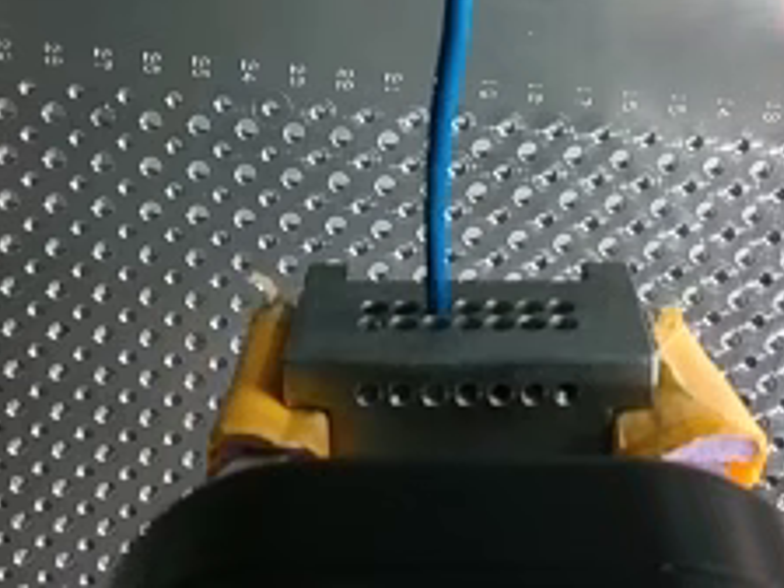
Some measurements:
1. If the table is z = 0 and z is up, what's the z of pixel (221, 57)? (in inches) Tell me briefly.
Its height is 0.0 inches.
